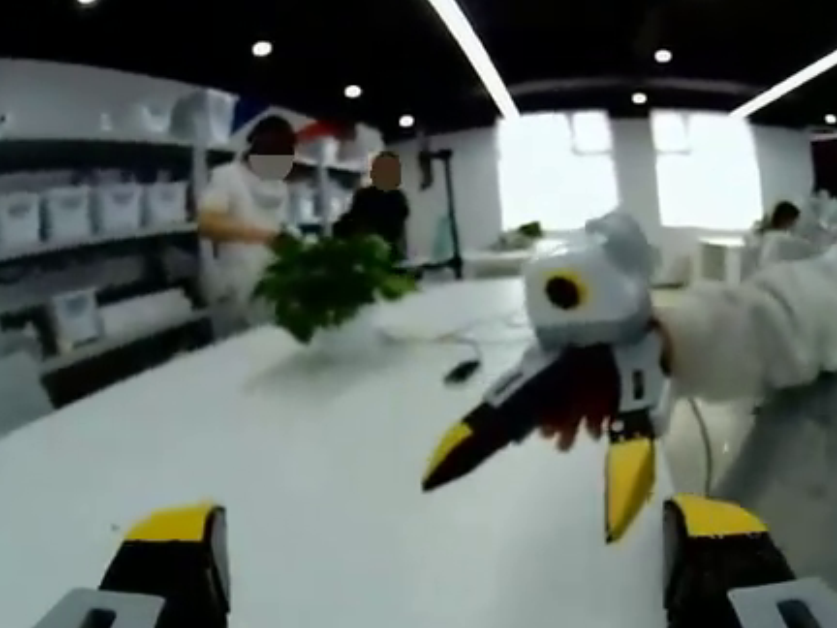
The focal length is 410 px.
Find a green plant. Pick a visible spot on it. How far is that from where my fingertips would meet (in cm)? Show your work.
Where the fingertips would meet: at (450, 510), depth ≈ 11.6 cm
Green plant: at (316, 285), depth ≈ 81.8 cm
Forward = object depth − fingertip depth = 81.8 − 11.6 = 70.2 cm
Right of the fingertips ≈ -25.4 cm
Down from the fingertips ≈ -12.3 cm
Straight-line distance = √(forward² + right² + down²) = √(70.2² + (-25.4)² + (-12.3)²) = 75.7 cm
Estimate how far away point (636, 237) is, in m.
0.24
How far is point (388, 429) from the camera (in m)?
0.58
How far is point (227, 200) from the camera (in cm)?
146.5
